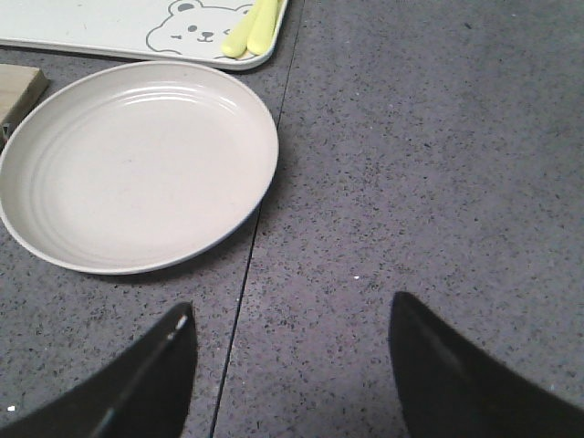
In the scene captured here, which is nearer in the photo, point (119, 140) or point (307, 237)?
point (307, 237)

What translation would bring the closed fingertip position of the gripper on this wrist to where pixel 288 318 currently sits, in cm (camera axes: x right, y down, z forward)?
(-0.3, 3.7, 16.2)

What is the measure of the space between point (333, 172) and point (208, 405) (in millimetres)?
185

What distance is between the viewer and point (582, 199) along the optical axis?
330mm

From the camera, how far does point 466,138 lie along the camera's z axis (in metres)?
0.366

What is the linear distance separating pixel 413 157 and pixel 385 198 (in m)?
0.048

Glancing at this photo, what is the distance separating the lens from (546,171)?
346 millimetres

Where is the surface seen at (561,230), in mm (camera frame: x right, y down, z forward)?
(189, 15, 315)

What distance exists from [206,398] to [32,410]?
0.314 feet

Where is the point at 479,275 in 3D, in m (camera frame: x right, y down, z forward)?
(0.124, 0.044, 0.295)

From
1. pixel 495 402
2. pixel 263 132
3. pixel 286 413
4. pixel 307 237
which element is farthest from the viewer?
pixel 263 132

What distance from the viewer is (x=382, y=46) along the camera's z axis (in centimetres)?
43.7

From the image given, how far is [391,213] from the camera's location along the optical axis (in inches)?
12.75

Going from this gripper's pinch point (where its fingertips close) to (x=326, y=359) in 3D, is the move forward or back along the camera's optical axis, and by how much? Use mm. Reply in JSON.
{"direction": "forward", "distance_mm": 148}

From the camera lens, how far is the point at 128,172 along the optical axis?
0.347 m

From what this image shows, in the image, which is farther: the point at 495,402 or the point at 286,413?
the point at 286,413

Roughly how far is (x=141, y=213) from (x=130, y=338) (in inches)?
3.55

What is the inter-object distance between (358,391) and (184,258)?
127mm

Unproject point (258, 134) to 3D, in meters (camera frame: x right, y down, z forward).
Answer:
(-0.023, -0.057, 0.347)

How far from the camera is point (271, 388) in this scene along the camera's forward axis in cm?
25.5

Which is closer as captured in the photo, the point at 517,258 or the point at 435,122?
the point at 517,258

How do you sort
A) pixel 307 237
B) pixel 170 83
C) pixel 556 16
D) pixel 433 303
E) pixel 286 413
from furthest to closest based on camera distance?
pixel 556 16, pixel 170 83, pixel 307 237, pixel 433 303, pixel 286 413

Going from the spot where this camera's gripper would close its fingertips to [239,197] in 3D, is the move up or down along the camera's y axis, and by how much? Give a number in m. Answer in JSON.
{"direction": "up", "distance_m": 0.040}

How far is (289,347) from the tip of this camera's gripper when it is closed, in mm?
161

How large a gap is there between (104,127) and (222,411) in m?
0.246

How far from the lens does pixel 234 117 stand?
36.8 cm

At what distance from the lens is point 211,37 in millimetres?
442
